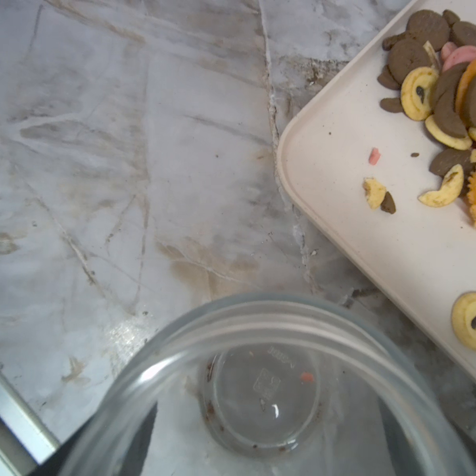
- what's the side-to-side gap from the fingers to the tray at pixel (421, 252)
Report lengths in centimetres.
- 9.2 cm right
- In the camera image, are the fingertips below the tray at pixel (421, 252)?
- yes
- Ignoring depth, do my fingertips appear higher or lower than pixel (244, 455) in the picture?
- higher
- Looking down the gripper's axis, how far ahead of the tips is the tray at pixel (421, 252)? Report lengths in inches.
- around 3.1 in
